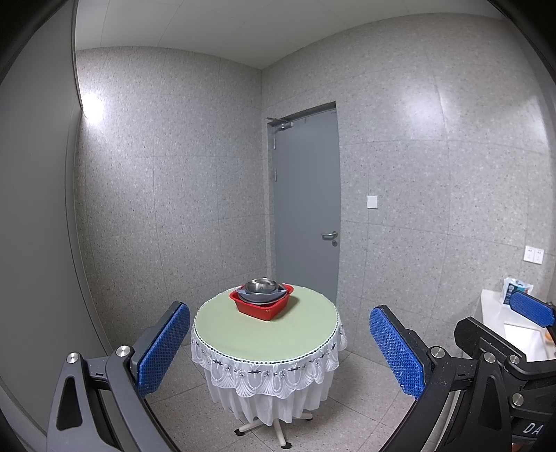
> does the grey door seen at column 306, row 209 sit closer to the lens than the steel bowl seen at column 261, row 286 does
no
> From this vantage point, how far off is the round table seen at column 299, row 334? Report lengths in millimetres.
Looking through the camera, the round table seen at column 299, row 334 is about 739 mm away.
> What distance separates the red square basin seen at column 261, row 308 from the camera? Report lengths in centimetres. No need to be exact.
The red square basin seen at column 261, row 308 appears at a camera distance of 82 cm.
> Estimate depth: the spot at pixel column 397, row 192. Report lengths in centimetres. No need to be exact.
Relative to the camera, the spot at pixel column 397, row 192 sits at a depth of 128 cm.
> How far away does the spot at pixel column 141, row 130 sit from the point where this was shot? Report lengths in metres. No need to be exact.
The spot at pixel column 141, row 130 lies at roughly 1.32 m from the camera.
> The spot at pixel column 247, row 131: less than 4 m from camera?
yes
